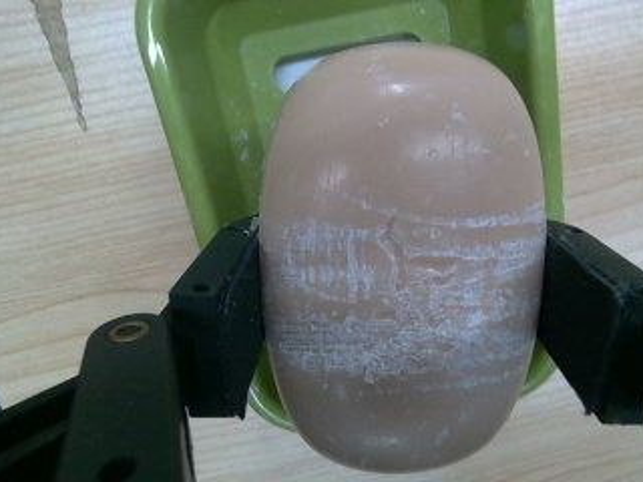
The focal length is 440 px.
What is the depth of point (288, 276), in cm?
7.3
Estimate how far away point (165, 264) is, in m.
0.148
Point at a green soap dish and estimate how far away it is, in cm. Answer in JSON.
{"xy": [224, 47], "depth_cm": 11.8}
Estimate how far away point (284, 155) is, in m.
0.071
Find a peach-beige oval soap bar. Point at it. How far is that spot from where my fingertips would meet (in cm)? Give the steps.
Where the fingertips would meet: pixel (391, 270), depth ≈ 11.4 cm
Peach-beige oval soap bar: pixel (402, 233), depth ≈ 6.8 cm
Forward = object depth - fingertip depth = 6.8 - 11.4 = -4.6 cm
Right of the fingertips ≈ -0.2 cm
Down from the fingertips ≈ -0.9 cm
Total distance = sqrt(forward^2 + right^2 + down^2) = sqrt((-4.6)^2 + (-0.2)^2 + (-0.9)^2) = 4.7 cm
